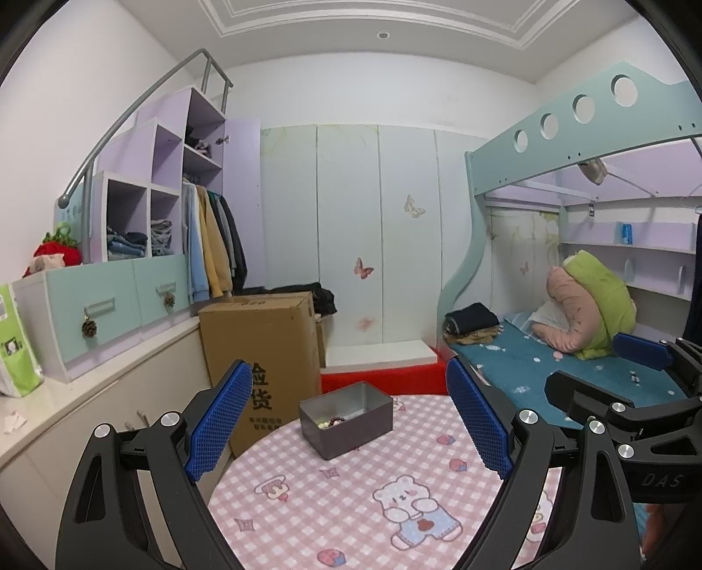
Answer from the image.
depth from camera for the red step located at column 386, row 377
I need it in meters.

It's about 1.43 m away.

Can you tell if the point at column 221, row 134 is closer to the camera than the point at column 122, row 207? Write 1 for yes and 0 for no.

0

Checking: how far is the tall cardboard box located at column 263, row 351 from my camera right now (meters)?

1.00 m, roughly.

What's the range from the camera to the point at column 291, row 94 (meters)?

Roughly 1.49 m.

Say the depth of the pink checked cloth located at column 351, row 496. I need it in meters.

The camera is 0.30 m from the pink checked cloth located at column 351, row 496.

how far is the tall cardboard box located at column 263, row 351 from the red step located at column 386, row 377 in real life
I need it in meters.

approx 0.73 m

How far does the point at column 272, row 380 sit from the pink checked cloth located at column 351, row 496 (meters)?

Looks like 0.80 m.

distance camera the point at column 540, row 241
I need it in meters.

It's 1.71 m away.

